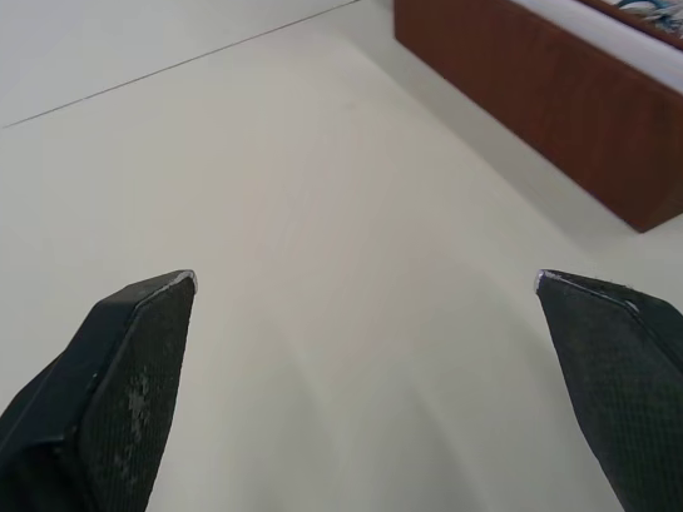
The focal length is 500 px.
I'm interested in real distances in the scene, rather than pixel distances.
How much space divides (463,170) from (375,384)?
0.322 ft

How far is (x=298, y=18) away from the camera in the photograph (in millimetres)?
300

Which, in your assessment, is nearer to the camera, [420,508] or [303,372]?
[420,508]

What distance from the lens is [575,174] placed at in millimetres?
188

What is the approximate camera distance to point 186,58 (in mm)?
283

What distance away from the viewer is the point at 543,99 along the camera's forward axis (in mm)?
186

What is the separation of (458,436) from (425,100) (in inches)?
6.19

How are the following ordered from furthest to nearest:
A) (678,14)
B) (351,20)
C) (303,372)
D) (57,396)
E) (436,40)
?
(351,20), (436,40), (678,14), (303,372), (57,396)

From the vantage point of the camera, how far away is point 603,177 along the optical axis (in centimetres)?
17.6

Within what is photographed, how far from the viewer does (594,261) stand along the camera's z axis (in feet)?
0.545

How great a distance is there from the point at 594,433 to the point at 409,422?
6.2 centimetres

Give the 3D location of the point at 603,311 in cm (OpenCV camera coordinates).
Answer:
(4.1, 0.9, 7.9)

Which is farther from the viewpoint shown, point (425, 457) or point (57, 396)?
point (425, 457)

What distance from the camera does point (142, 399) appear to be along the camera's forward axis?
0.071 m

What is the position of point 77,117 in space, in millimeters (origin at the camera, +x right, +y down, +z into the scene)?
(-142, -75, 257)

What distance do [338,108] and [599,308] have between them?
180 millimetres

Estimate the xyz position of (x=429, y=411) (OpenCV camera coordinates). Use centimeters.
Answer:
(2.4, 4.3, 14.0)

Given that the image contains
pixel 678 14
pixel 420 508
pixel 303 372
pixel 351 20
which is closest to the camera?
pixel 420 508

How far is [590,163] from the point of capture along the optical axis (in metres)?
0.178

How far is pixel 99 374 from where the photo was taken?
0.060m

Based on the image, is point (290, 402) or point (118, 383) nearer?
point (118, 383)
